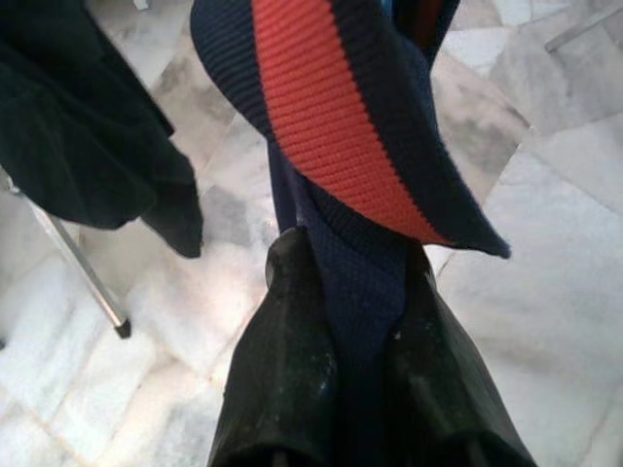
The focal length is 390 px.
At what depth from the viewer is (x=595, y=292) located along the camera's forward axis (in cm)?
66.6

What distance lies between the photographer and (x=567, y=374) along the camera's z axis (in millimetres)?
629

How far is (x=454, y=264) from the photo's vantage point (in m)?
0.731

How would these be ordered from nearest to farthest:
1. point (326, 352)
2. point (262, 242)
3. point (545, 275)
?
point (326, 352), point (545, 275), point (262, 242)

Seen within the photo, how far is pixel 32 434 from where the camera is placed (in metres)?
0.769

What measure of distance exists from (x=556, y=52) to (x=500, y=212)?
426 mm

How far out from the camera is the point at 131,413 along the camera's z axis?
0.742 m

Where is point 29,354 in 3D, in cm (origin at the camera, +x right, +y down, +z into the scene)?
(-60.9, 25.7, 83.3)

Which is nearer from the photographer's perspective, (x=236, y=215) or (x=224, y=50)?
(x=224, y=50)

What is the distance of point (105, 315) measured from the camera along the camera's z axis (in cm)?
82.6

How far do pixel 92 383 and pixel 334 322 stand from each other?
0.892m

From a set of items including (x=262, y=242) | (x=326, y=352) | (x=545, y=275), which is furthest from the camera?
(x=262, y=242)

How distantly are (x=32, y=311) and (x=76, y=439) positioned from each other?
1.012ft

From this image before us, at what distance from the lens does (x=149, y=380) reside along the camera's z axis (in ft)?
2.485

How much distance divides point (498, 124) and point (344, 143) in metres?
0.894

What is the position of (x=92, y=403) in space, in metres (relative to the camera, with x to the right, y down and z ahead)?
(-0.434, 0.332, 0.764)

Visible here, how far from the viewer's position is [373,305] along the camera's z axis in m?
0.059

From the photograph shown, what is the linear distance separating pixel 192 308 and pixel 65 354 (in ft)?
0.959

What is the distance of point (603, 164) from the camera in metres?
0.757

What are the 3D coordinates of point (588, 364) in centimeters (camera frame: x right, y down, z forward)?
(44.7, 20.9, 62.8)

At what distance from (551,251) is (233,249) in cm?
61.6

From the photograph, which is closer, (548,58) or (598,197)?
(598,197)
